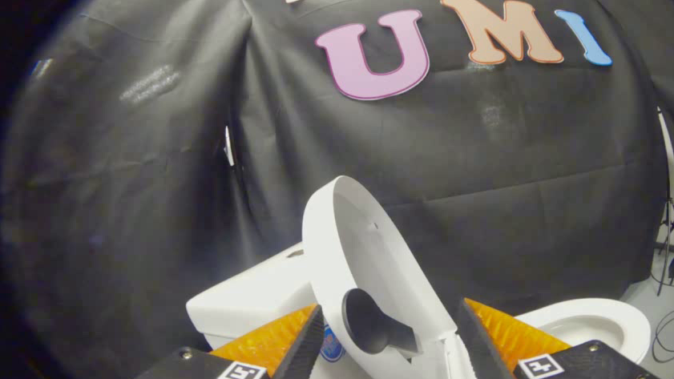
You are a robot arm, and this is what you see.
[request] Does point 428,105 lie beyond 300 millimeters of the camera? Return JSON.
[reply] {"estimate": true}
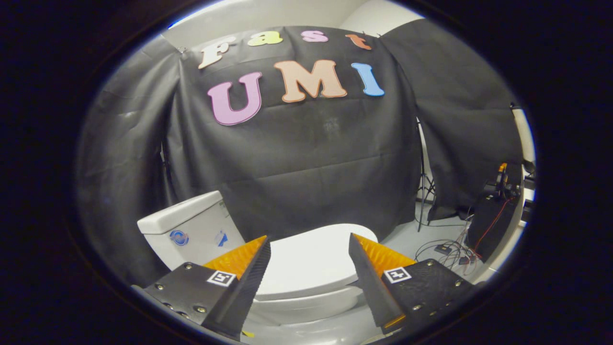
[request] Does the tank at 191,225 lie beyond 200 millimeters of the camera? Return JSON.
[reply] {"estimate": true}
